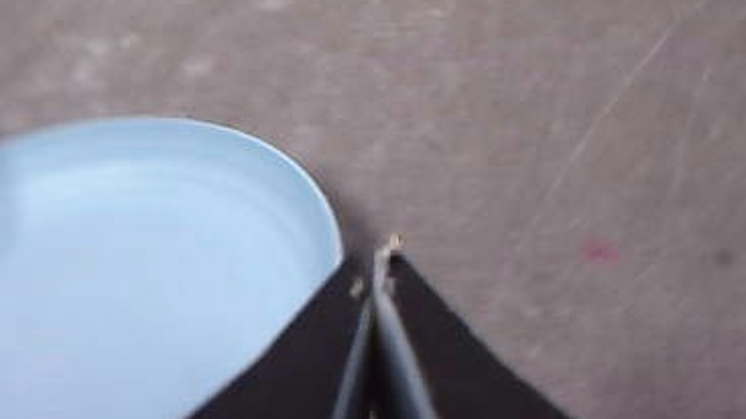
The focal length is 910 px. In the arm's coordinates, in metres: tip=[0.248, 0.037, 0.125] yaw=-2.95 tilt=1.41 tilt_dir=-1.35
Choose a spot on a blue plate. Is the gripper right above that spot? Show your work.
Blue plate: at (66, 285)
Spot straight below the gripper: below the image
Gap right in the image ≈ -0.127 m
Gap up in the image ≈ 0.139 m
Image right, in the arm's axes = (cos(yaw), sin(yaw)) = (cos(-2.95), sin(-2.95)) = (-0.982, -0.190)
Image up, in the arm's axes = (-sin(yaw), cos(yaw)) = (0.190, -0.982)
Move = gap right × image right + gap up × image up = -0.127 × (-0.982, -0.190) + 0.139 × (0.190, -0.982) = (0.151, -0.112) m
Goal = tip + move = (0.248, 0.037) + (0.151, -0.112) = (0.399, -0.075) m
Distance to move = √(0.151² + (-0.112)²) = 0.188 m
Lined up (within 0.02 m)? 0.188 ≥ 0.02, so no
